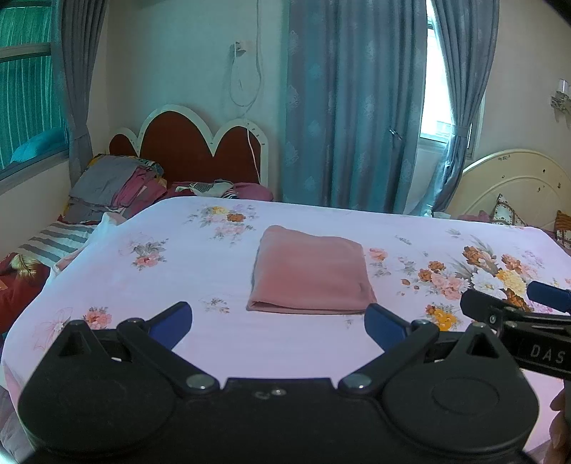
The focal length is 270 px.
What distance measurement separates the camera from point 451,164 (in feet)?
4.470

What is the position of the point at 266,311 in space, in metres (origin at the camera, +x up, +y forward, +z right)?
(-0.124, 0.456, -0.017)

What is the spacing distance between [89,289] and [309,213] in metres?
0.661

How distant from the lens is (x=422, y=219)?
2.721 ft

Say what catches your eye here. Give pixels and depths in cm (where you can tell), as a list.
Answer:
- cream headboard [518, 186]
- pink cloth [309, 273]: 55.2 cm
- floral pink bedsheet [200, 343]: 38.2 cm
- red headboard [193, 150]: 161.2 cm

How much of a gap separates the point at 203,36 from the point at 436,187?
5.951 ft

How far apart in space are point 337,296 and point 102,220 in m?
1.202

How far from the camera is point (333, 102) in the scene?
1.382 m

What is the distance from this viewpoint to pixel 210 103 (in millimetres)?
1503

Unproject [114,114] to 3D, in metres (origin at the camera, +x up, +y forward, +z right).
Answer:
(0.964, 1.579, -1.239)

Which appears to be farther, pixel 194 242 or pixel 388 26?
pixel 388 26

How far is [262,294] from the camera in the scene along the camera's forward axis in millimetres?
480

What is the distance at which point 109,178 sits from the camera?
134.0 centimetres

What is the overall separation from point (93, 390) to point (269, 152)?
5.503 feet

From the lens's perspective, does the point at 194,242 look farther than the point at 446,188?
No

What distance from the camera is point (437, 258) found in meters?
0.620

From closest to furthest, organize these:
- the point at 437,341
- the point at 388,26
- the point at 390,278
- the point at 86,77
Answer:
the point at 437,341 < the point at 390,278 < the point at 388,26 < the point at 86,77

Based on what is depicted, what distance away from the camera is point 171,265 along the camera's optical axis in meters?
0.555
